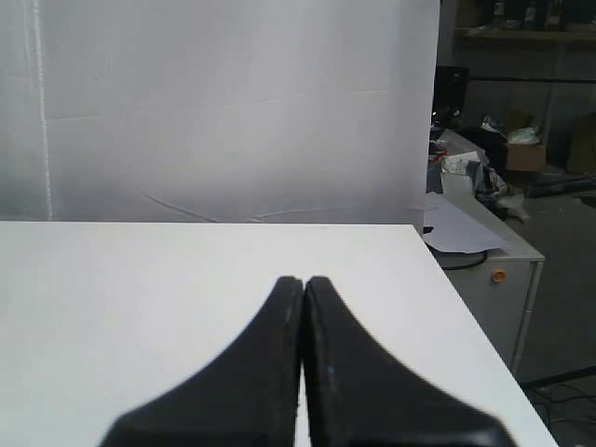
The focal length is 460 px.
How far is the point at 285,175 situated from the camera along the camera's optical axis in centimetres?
81.9

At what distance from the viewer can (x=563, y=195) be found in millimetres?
3535

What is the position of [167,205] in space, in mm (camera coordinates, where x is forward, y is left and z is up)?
(823, 233, 0)

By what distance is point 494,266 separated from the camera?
100.7cm

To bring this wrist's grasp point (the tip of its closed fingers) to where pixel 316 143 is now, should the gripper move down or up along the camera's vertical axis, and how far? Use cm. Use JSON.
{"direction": "up", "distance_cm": 14.1}

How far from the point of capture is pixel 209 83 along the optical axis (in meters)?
0.757

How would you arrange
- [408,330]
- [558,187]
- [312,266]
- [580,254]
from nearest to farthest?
1. [408,330]
2. [312,266]
3. [580,254]
4. [558,187]

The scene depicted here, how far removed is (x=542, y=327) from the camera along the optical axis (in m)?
1.945

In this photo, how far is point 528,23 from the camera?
3.460m

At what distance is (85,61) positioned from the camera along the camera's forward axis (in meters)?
0.730

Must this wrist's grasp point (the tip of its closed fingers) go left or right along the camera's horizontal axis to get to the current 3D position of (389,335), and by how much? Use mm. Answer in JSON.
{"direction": "right", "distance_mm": 93}

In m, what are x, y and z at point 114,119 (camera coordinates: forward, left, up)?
(0.766, 0.304, 0.142)

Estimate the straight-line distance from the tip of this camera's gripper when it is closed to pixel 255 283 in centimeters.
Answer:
44.8

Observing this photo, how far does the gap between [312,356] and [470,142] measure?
145.43 inches

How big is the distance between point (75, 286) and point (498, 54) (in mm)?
3698

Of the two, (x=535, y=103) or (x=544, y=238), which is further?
(x=535, y=103)

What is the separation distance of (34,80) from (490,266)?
3.072ft

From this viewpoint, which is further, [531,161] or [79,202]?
[531,161]

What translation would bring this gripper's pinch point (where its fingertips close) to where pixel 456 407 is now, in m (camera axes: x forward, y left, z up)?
(-0.059, -0.019, 0.007)

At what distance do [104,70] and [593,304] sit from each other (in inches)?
89.49

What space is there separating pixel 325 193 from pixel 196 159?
23.7 centimetres

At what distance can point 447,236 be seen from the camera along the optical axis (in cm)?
101.6

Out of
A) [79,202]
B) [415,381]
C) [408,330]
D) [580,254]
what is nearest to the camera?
[415,381]

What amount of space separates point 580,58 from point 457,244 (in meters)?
3.364

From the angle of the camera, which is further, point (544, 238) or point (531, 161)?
point (531, 161)

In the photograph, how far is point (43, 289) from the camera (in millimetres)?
538

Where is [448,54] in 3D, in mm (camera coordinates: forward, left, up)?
(3543, -1157, 1155)
